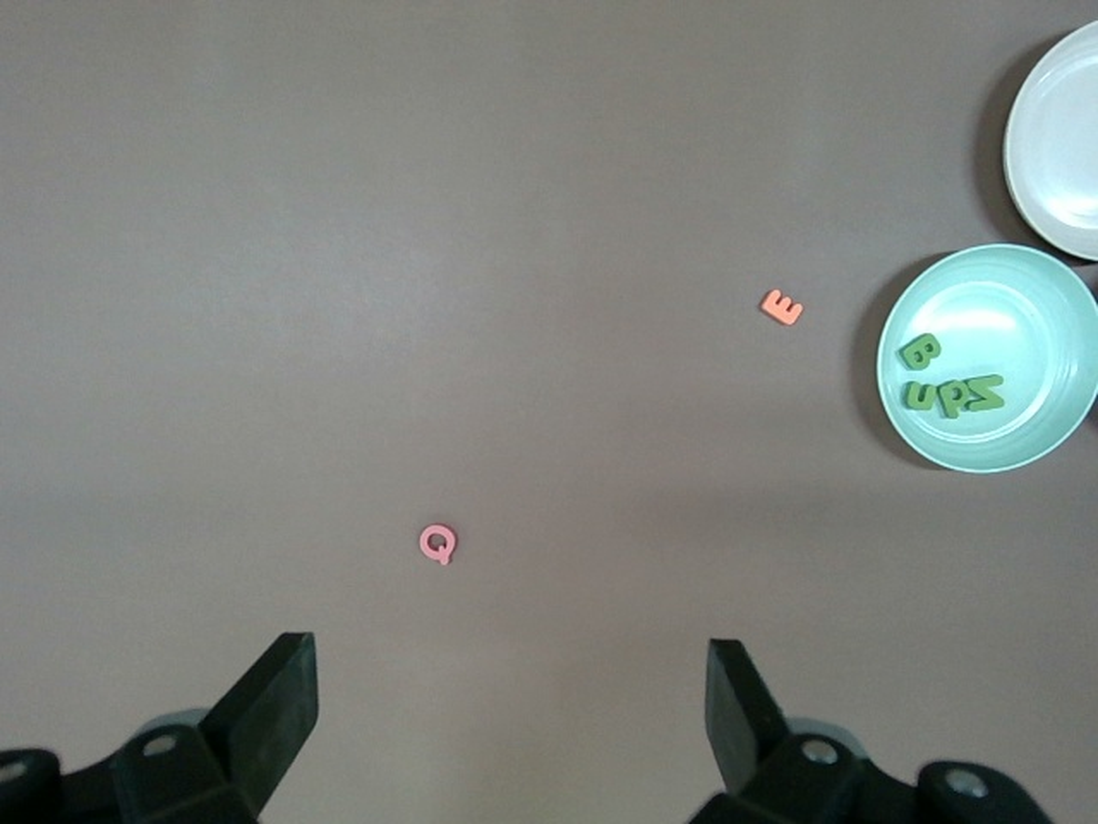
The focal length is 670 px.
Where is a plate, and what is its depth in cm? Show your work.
Location: (1001, 309)
Endpoints: (987, 246), (987, 471)
Span in the image = 471 - 246 = 225 px
True span ≈ 19.7 cm
Distance from the camera = focal length · true span / span in the image = 670 · 19.7 / 225 = 58.7 cm
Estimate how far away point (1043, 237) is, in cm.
58.7
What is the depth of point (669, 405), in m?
0.608
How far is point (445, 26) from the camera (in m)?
0.569
